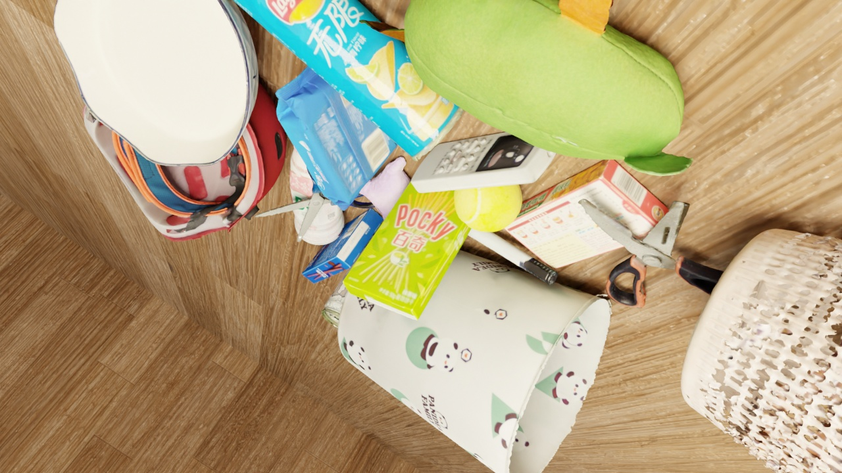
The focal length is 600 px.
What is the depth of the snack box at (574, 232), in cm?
56.4
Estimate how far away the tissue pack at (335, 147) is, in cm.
59.0
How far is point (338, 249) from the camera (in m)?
0.834
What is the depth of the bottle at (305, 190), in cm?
75.6
